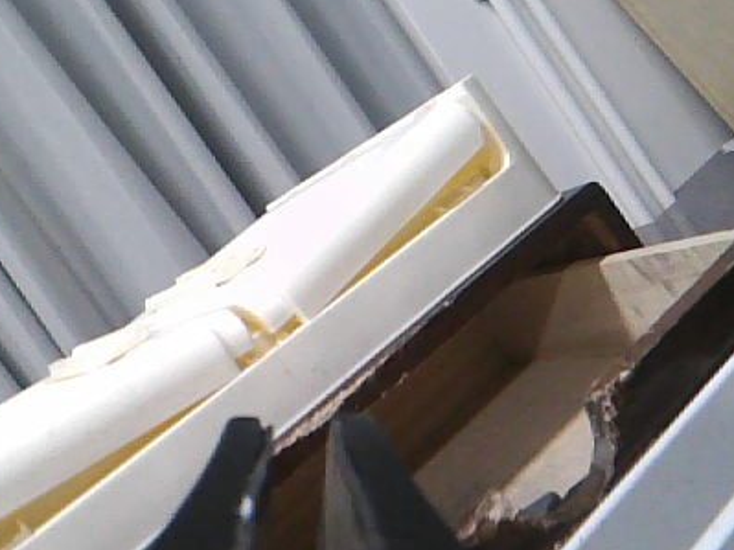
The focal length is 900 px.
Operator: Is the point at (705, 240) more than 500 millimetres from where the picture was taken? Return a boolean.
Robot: False
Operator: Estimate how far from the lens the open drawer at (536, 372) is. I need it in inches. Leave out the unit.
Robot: 19.5
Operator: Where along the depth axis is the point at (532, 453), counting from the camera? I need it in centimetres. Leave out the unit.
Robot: 40.8
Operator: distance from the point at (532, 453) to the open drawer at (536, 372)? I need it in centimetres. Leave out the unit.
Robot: 9.3
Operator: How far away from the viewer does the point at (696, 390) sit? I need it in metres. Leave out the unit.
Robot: 0.277
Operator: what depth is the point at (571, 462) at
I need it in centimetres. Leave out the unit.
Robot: 37.9
